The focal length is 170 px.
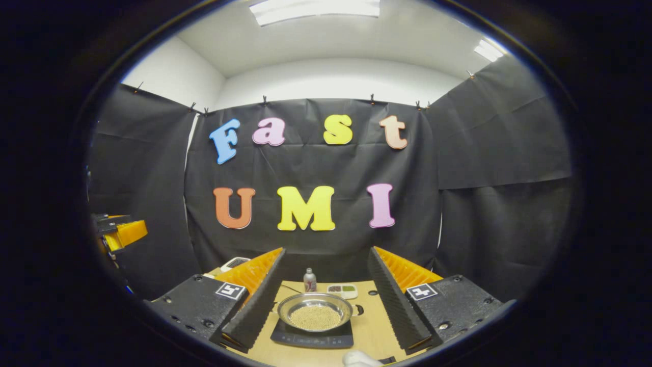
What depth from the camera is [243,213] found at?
0.934m

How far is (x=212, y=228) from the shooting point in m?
0.883

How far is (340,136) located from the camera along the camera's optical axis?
106.0 cm

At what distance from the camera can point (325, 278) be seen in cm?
88.8

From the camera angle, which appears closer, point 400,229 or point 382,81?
point 400,229

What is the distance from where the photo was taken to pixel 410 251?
0.885 m

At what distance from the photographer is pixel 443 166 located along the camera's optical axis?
904 millimetres

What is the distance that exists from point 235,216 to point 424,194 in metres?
1.247

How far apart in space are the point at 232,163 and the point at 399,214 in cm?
117.1

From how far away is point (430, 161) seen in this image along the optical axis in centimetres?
98.2

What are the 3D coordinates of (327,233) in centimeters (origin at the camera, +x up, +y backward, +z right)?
(-31.2, -94.6, -0.1)

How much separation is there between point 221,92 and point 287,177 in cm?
150.5

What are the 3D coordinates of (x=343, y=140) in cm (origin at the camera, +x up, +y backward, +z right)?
(35.2, -105.5, 10.5)

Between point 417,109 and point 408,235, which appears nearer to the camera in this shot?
point 408,235

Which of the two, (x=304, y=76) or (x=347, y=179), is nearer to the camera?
(x=347, y=179)

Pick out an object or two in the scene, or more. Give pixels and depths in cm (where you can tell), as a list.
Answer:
- bottle (309,280): 66.0 cm
- steel pot (315,311)
- black induction cooktop (311,338)
- wooden table (374,326)
- white toaster (233,263): 69.2 cm

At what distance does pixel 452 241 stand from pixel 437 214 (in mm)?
246

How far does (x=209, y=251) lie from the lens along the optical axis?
2.816 ft
